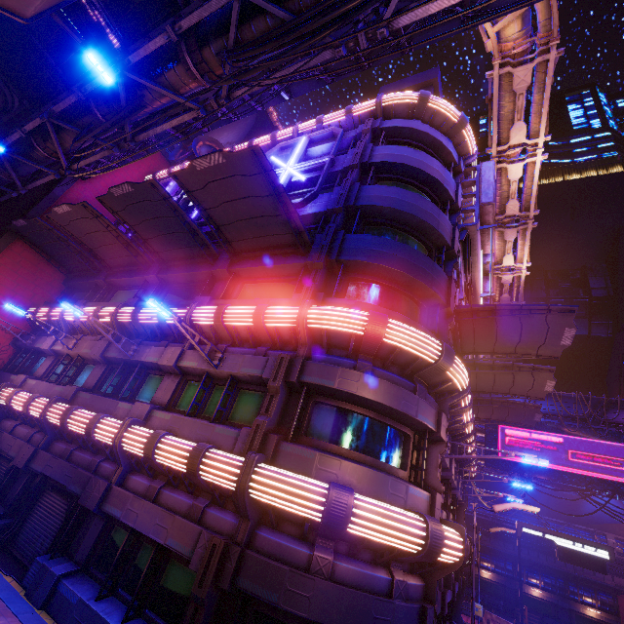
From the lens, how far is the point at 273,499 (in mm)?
6961

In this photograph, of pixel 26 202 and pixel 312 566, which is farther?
pixel 26 202

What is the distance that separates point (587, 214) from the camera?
223ft

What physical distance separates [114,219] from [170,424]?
20.7m

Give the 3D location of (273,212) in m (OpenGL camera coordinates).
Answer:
(-1.42, 3.68, -11.49)

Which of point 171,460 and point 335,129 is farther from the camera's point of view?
point 335,129

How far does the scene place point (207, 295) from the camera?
14250mm

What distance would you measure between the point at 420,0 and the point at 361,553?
515 inches

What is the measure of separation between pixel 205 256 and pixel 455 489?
1794 cm

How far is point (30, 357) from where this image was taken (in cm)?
1842

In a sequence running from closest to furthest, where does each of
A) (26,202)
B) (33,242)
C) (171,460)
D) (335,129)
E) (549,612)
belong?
(171,460), (335,129), (33,242), (26,202), (549,612)

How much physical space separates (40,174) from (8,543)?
17.9 meters

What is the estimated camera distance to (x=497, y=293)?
28.1 meters

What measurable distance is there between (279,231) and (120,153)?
45.9 ft

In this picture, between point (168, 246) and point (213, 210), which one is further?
point (168, 246)

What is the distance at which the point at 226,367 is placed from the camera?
10.5 meters

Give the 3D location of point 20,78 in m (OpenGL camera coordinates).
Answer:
(-16.11, 12.92, -17.27)

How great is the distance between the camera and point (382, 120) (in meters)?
16.5

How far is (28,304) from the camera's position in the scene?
19.6 metres

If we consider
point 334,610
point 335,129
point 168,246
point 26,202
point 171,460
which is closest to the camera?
point 334,610

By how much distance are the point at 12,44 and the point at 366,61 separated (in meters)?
21.8

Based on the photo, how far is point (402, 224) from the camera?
12.8 metres

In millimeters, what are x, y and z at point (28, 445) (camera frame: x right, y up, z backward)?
(-11107, -5219, -12234)
